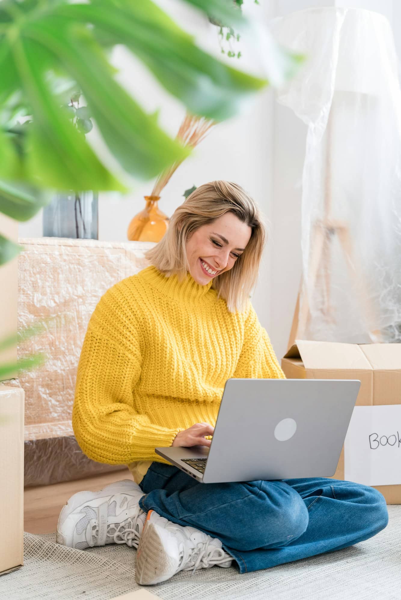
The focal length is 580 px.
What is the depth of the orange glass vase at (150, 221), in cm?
169.4
